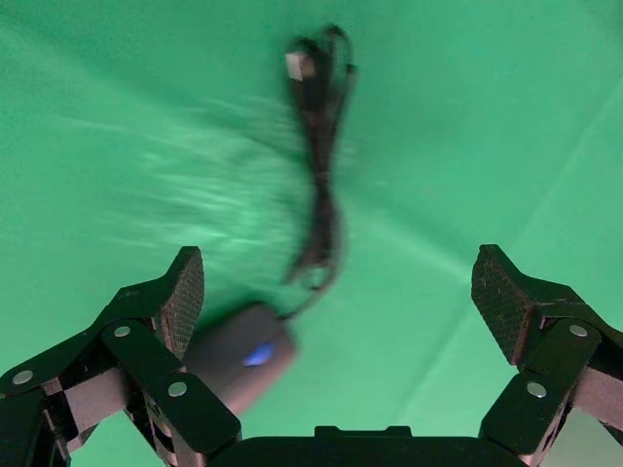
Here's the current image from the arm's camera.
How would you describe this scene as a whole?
A dark handheld-sized device with a blue patch lies on a creased green surface, with its black cable bundled above it. Two black gripper fingers reach in from the lower left and lower right, and the left one partly covers the device. The device and cable look blurry.
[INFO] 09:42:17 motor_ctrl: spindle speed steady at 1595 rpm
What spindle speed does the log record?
1595 rpm
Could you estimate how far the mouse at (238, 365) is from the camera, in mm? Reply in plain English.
About 249mm from the camera.
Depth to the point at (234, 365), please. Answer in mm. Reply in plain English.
248mm.
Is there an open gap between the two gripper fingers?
Yes, the two fingers are held apart.
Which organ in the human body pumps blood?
The heart
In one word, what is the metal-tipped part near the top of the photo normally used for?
Connecting
